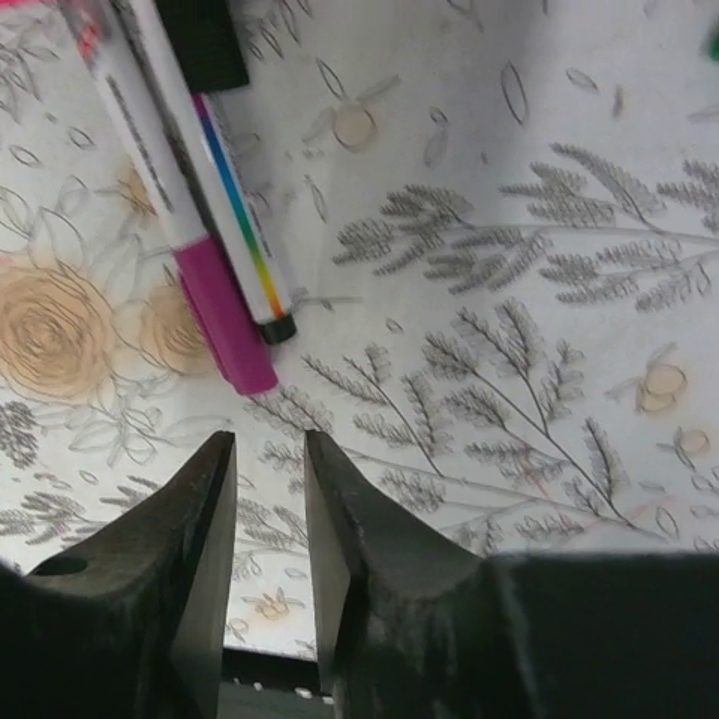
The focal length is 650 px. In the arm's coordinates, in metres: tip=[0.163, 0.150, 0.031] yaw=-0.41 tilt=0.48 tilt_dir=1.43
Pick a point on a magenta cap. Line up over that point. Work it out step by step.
Magenta cap: at (241, 355)
Where the gripper would land: (285, 392)
Offset right in the image ≈ -0.010 m
Offset up in the image ≈ 0.014 m
Image right, in the arm's axes = (cos(yaw), sin(yaw)) = (cos(-0.41), sin(-0.41)) = (0.917, -0.399)
Image up, in the arm's axes = (-sin(yaw), cos(yaw)) = (0.399, 0.917)
Move = offset right · image right + offset up · image up = -0.010 · (0.917, -0.399) + 0.014 · (0.399, 0.917) = (-0.004, 0.017) m
New position = tip + move = (0.163, 0.150) + (-0.004, 0.017) = (0.159, 0.167) m
Distance to move = √((-0.004)² + 0.017²) = 0.017 m
Already lined up (within 0.02 m)? 0.017 < 0.02, so yes
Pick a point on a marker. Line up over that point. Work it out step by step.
Marker: at (207, 277)
Where the gripper would land: (285, 392)
Offset right in the image ≈ -0.017 m
Offset up in the image ≈ 0.034 m
Image right, in the arm's axes = (cos(yaw), sin(yaw)) = (cos(-0.41), sin(-0.41)) = (0.917, -0.399)
Image up, in the arm's axes = (-sin(yaw), cos(yaw)) = (0.399, 0.917)
Move = offset right · image right + offset up · image up = -0.017 · (0.917, -0.399) + 0.034 · (0.399, 0.917) = (-0.002, 0.038) m
New position = tip + move = (0.163, 0.150) + (-0.002, 0.038) = (0.161, 0.188) m
Distance to move = √((-0.002)² + 0.038²) = 0.038 m
Already lined up (within 0.02 m)? 0.038 ≥ 0.02, so no
